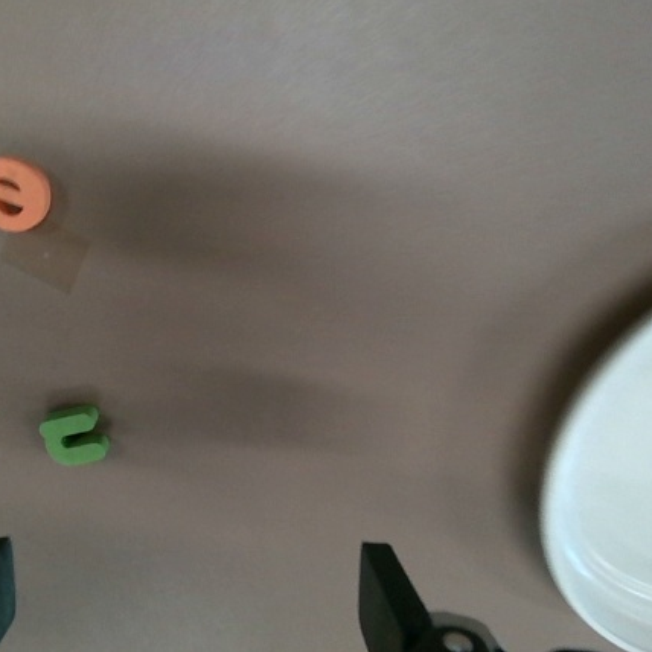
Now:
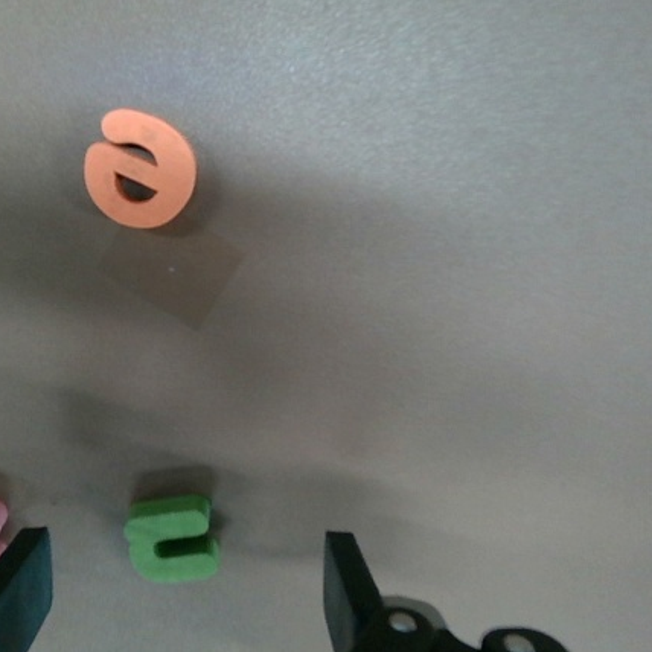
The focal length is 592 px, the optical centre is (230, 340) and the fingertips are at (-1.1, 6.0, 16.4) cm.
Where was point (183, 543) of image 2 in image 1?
[79, 436]
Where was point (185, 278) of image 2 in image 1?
[55, 259]
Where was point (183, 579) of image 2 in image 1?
[84, 461]
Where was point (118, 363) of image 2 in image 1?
[21, 320]
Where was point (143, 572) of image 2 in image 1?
[56, 458]
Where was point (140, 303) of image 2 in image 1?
[29, 279]
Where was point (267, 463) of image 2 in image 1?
[130, 378]
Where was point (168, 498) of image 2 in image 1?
[68, 407]
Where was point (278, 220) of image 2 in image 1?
[109, 217]
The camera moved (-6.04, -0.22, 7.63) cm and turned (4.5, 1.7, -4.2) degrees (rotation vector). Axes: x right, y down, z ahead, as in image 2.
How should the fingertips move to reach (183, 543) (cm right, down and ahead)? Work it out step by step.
In image 1: (79, 436)
Lens distortion: small
Without the rotation = (79, 436) rotated by (-4.5, -1.7, 4.2) degrees = (49, 473)
Shift in x = 49 − 183 = -134 px
Pixels from centre = 49 − 230 = -181 px
Depth = (focal length × move right − pixels from centre × move ahead) ÷ shift = (592 × (-6.04) − (-181) × 7.63) ÷ (-134) = (-3575.68 − (-1381.03)) ÷ (-134) = -2194.65 ÷ (-134) = 16.4 cm
Right of the camera = (x − centre x) × depth ÷ focal length = (183 − 230) × 16.4 ÷ 592 = -1.3 cm
Down from the camera = (y − centre y) × depth ÷ focal length = (543 − 340) × 16.4 ÷ 592 = 5.6 cm
Offset = (right, down, depth) − fingertips = (-1.3, 5.6, 16.4) − (-1.1, 6.0, 16.4) = (-0.2, -0.4, 0.0) cm
Between the fingers? yes
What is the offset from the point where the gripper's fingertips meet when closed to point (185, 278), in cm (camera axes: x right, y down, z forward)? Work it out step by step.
In image 1: (55, 259)
Lens distortion: small
Without the rotation = (55, 259) rotated by (-4.5, -1.7, 4.2) degrees = (42, 292)
Shift in x = 42 − 185 = -143 px
Pixels from centre = 42 − 230 = -188 px
Depth = (focal length × move right − pixels from centre × move ahead) ÷ shift = (592 × (-6.04) − (-188) × 7.63) ÷ (-143) = (-3575.68 − (-1434.44)) ÷ (-143) = -2141.24 ÷ (-143) = 15.0 cm
Right of the camera = (x − centre x) × depth ÷ focal length = (185 − 230) × 15.0 ÷ 592 = -1.1 cm
Down from the camera = (y − centre y) × depth ÷ focal length = (278 − 340) × 15.0 ÷ 592 = -1.6 cm
Offset = (right, down, depth) − fingertips = (-1.1, -1.6, 15.0) − (-1.1, 6.0, 16.4) = (0.0, -7.6, -1.4) cm
Between the fingers? no
